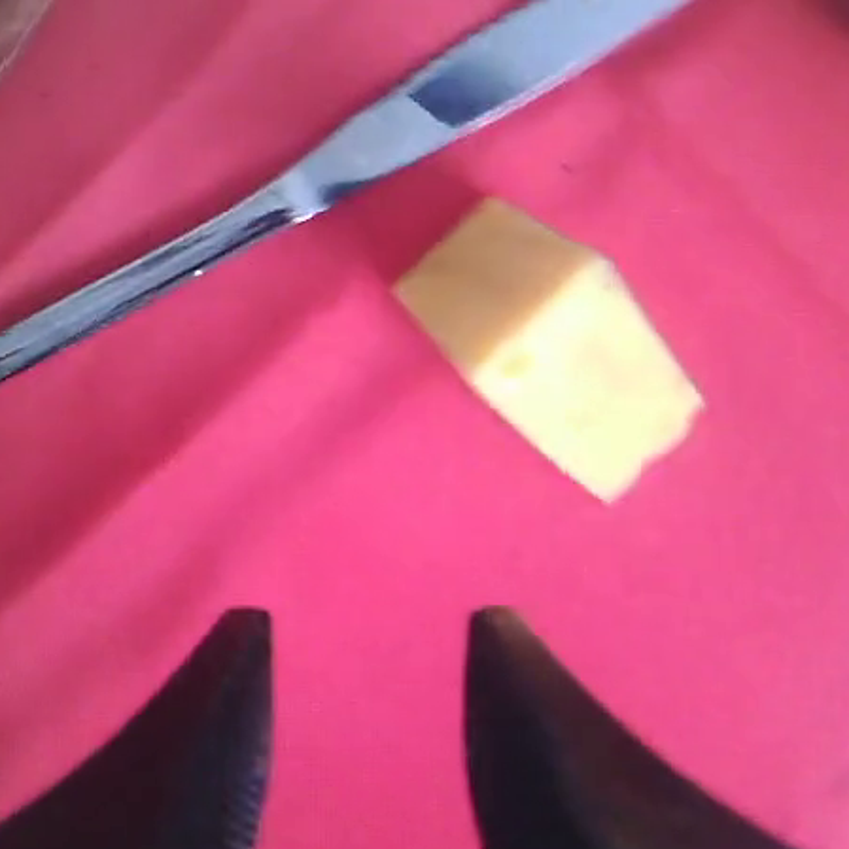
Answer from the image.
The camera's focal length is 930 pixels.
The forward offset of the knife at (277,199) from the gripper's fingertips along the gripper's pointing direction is 11.5 centimeters.
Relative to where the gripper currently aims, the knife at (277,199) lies 2.0 centimeters to the left and 4.6 centimeters up.
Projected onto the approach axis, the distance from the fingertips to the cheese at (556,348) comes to 7.2 centimeters.
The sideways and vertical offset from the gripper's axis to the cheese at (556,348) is 3.6 centimeters to the right and 2.3 centimeters up.
